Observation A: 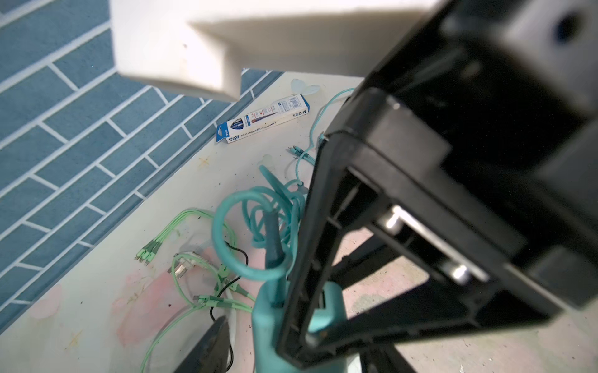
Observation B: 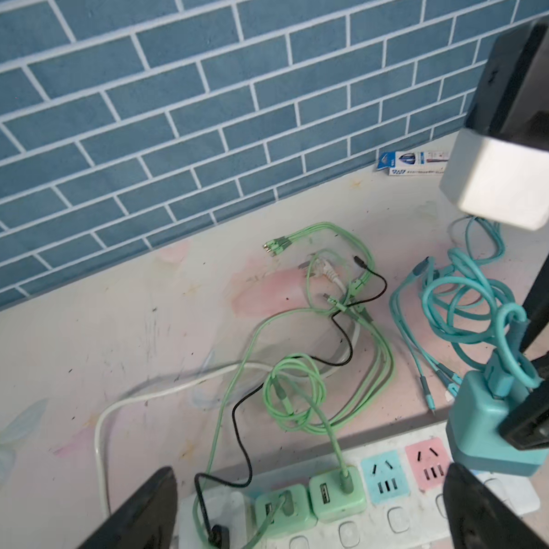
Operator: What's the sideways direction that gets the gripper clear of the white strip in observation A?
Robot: Right.
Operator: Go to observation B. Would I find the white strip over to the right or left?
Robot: Right.
